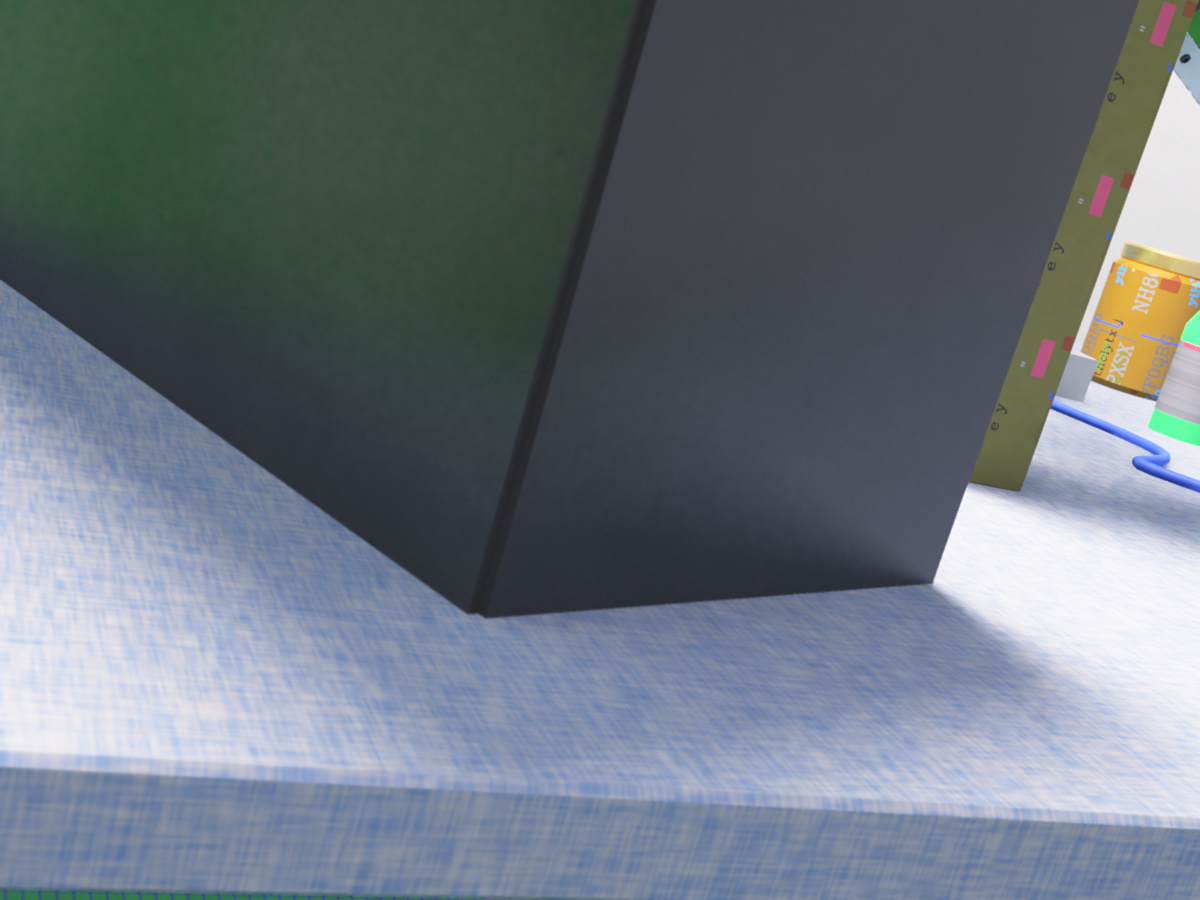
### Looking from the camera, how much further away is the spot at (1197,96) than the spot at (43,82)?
around 198 millimeters

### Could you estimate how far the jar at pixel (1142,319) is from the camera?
around 1255 millimeters

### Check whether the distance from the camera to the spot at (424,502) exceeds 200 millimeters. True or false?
true

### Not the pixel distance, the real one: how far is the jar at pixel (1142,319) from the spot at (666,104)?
around 1012 millimeters

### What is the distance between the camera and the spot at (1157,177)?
around 3229 millimeters

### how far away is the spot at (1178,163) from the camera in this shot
around 3211 millimeters

